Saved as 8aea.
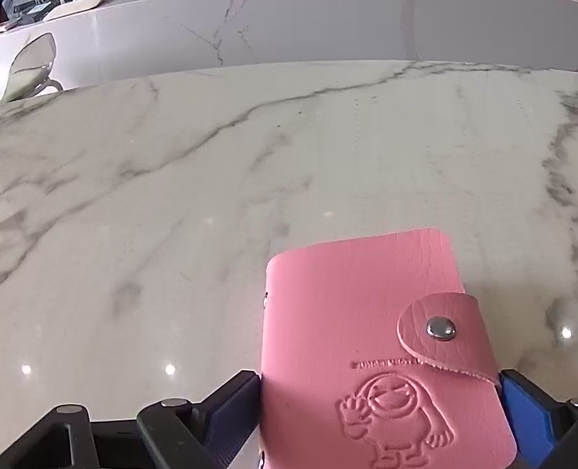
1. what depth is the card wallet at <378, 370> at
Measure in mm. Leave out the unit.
130
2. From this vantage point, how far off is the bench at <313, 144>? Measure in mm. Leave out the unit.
291
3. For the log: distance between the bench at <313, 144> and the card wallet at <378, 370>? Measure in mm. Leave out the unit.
186
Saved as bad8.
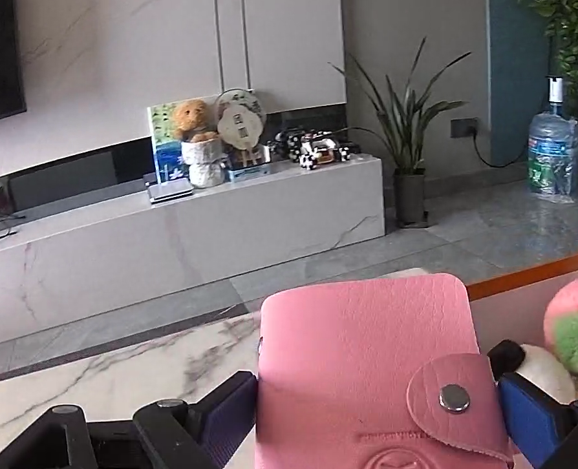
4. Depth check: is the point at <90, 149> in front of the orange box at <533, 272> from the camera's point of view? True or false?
false
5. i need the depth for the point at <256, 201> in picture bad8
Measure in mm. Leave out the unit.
1587
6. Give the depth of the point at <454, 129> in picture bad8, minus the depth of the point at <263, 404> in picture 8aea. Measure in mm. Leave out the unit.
1986
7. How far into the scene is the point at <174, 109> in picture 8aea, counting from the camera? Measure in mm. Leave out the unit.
349
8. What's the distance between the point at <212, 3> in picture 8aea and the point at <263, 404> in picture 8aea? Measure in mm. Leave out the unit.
1341
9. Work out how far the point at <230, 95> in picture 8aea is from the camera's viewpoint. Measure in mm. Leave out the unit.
357
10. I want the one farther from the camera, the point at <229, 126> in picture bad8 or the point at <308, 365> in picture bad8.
point at <229, 126> in picture bad8
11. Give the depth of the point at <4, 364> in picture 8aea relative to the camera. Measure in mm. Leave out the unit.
181
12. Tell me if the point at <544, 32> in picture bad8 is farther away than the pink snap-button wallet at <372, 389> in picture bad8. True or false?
true
